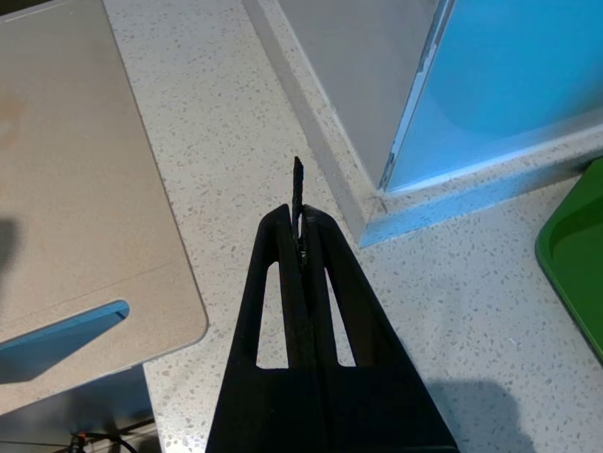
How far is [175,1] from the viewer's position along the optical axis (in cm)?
48.0

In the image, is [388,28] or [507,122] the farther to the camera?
[507,122]

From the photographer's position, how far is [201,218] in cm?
36.0

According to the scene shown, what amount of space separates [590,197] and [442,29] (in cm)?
21.1

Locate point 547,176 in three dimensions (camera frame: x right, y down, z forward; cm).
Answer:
(18.0, -3.6, 36.9)

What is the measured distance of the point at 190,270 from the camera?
13.35 inches

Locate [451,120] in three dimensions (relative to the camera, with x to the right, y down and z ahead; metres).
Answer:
(0.085, -0.061, 0.283)

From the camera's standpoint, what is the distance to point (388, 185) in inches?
12.64

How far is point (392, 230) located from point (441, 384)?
109mm

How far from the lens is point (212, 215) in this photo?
0.362 metres

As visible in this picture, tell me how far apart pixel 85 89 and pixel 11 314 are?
0.207m

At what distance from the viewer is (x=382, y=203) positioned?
0.330 m

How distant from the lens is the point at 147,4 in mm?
477

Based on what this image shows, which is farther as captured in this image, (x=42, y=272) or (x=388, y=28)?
(x=42, y=272)

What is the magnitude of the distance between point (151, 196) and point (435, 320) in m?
0.229

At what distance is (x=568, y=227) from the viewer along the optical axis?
1.196ft

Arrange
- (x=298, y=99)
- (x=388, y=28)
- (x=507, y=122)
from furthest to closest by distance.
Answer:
(x=298, y=99) > (x=507, y=122) > (x=388, y=28)

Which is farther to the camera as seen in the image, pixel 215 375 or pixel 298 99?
pixel 298 99

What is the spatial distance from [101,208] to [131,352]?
11.6cm

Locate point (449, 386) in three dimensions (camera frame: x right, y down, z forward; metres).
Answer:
(0.096, 0.104, 0.317)

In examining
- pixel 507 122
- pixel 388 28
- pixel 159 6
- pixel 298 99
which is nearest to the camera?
pixel 388 28

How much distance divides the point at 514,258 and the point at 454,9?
0.682 feet

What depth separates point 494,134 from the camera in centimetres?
31.6
